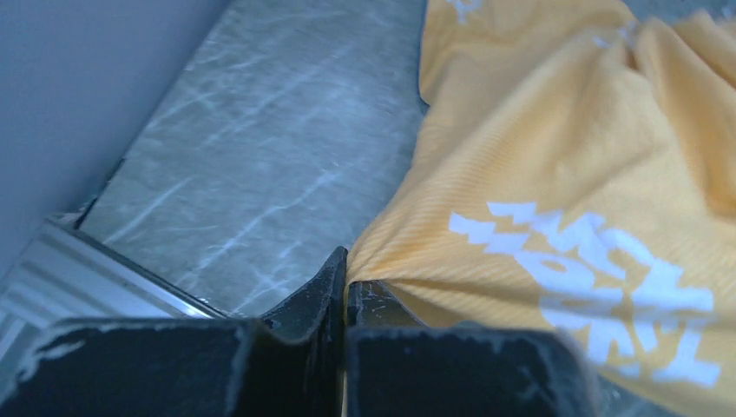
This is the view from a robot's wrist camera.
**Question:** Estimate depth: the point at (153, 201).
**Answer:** 38.0 cm

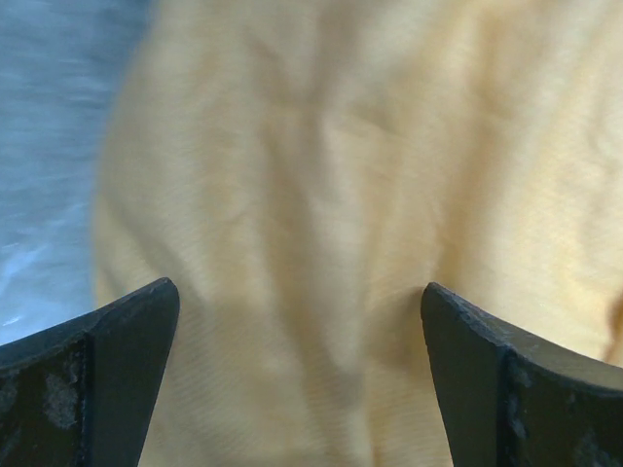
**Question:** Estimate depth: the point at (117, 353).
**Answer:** 10.3 cm

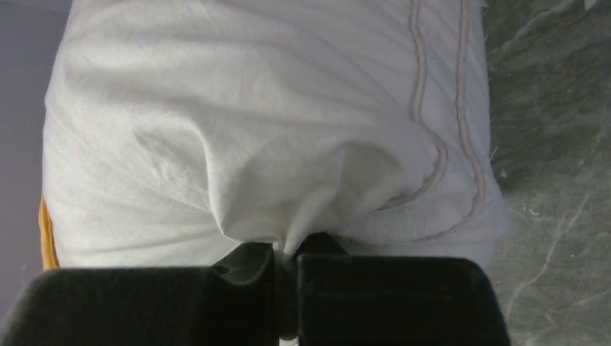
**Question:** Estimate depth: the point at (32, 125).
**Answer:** 70.2 cm

